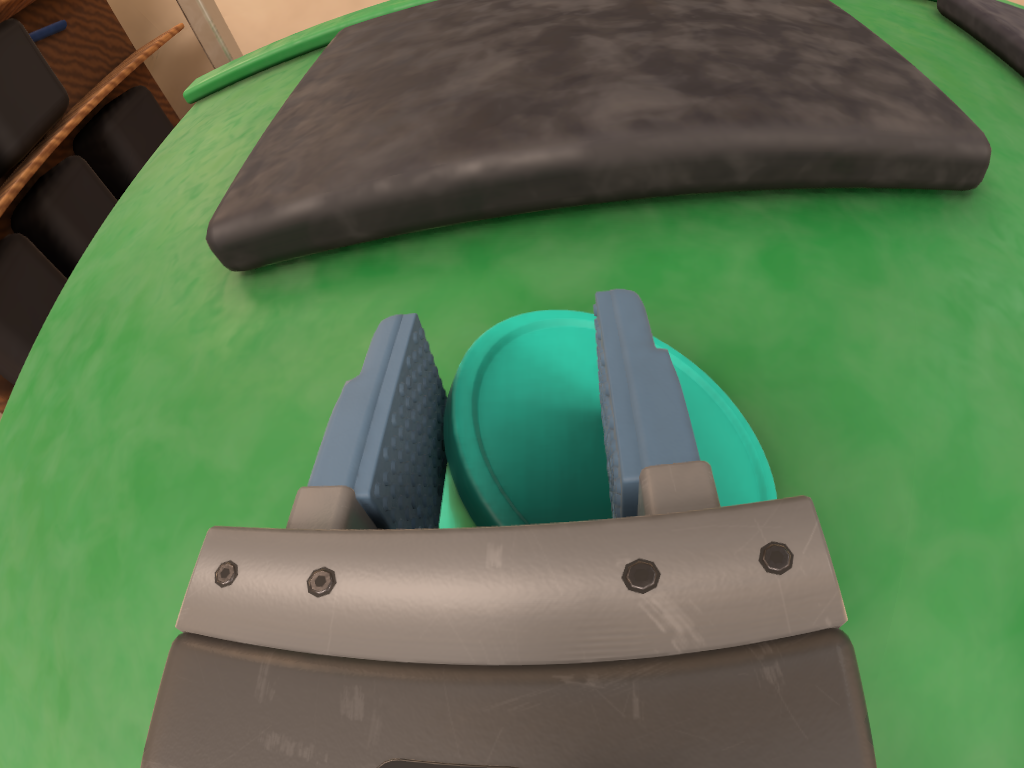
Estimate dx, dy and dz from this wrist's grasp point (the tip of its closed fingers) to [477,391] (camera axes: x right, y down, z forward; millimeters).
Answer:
(-10, 8, 0)

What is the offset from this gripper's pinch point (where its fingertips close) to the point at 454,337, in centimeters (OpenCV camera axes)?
(-3.1, -1.8, 13.0)

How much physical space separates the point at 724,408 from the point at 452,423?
0.097 m

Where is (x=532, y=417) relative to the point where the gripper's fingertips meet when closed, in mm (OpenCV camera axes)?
(4, 15, 1)

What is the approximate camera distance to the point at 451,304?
10.79 inches

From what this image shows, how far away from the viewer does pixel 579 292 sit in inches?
10.24

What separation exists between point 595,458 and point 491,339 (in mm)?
44

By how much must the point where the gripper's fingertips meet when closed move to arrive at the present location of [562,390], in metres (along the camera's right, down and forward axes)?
(0.013, 0.008, 0.012)

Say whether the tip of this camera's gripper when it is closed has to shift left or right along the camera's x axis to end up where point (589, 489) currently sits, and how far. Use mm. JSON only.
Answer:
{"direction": "right", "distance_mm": 18}

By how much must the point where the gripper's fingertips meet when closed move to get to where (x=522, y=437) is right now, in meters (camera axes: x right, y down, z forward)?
(0.001, 0.019, -0.005)

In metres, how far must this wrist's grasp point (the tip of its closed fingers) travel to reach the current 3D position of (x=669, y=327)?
0.132

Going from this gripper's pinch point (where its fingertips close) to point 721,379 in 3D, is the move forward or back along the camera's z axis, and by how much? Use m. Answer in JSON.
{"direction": "forward", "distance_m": 0.087}

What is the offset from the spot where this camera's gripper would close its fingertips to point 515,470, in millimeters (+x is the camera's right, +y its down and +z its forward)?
(0, 26, -13)

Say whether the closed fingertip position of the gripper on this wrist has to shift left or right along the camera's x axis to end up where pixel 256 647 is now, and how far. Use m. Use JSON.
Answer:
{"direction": "left", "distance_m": 0.036}

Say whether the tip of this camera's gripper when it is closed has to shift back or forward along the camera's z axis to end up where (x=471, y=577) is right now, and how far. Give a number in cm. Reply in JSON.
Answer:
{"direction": "back", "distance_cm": 6.8}

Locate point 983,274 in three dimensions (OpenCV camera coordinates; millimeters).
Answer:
(281, -65, 211)

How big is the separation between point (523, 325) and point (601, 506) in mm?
61

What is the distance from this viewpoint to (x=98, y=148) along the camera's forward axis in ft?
3.320

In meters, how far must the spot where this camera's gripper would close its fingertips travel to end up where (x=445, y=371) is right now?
0.125

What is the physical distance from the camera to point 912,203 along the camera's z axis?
0.816 feet
